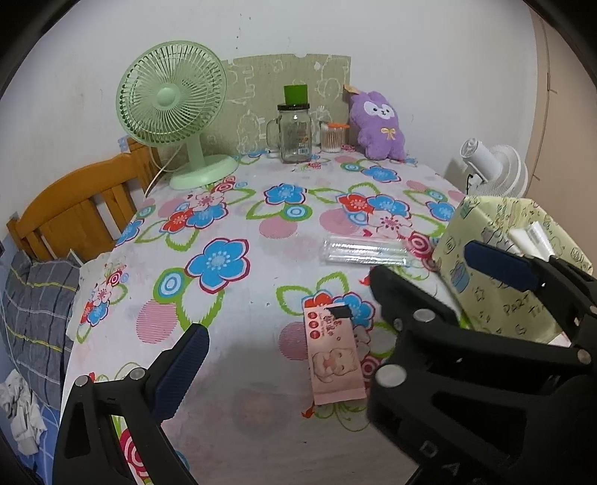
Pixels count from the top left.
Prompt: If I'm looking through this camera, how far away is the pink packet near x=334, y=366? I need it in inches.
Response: 6

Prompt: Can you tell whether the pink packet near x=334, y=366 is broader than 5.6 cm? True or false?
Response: False

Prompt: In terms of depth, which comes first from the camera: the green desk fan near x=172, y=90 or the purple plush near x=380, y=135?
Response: green desk fan

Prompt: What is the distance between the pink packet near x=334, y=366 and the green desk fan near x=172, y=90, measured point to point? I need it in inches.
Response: 18

